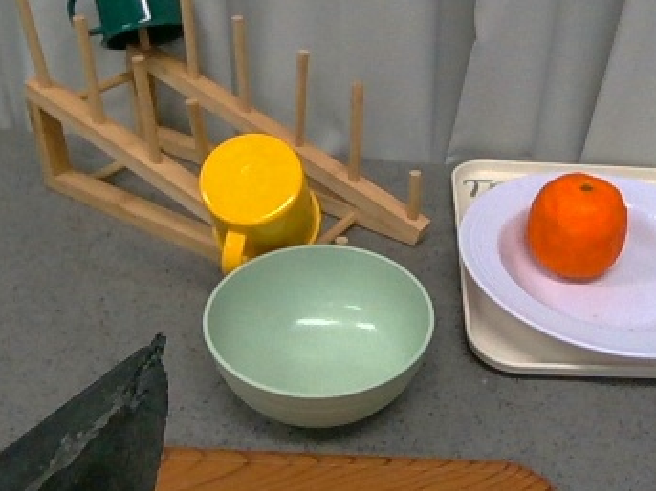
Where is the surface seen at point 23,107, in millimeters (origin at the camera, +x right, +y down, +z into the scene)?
(-304, -139, 800)

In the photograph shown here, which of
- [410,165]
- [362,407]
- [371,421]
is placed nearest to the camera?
[362,407]

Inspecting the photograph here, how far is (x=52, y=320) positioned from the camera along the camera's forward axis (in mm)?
559

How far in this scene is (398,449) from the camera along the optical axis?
0.452 meters

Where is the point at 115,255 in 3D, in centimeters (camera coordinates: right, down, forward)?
(-16.6, 0.7, 62.3)

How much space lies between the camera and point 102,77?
0.729m

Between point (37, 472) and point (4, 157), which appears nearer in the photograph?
point (37, 472)

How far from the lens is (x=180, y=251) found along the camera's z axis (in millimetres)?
627

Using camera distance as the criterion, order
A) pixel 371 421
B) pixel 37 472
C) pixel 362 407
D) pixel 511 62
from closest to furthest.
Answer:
pixel 37 472 < pixel 362 407 < pixel 371 421 < pixel 511 62

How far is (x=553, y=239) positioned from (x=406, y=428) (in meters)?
0.183

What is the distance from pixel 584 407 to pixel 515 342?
0.225 feet

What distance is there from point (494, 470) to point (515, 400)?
0.071 m

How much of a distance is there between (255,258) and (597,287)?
26.6 cm

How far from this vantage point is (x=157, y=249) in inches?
24.80

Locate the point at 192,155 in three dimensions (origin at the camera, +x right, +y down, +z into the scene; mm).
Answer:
(-123, -83, 719)

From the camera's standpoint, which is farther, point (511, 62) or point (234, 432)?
point (511, 62)

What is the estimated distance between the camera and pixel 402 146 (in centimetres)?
73.9

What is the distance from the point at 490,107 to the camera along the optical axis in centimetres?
69.9

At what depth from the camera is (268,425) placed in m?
0.469

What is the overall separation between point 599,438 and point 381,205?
0.866 ft

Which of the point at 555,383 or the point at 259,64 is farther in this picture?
the point at 259,64

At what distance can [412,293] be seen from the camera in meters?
0.491

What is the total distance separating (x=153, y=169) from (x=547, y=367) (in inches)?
12.96
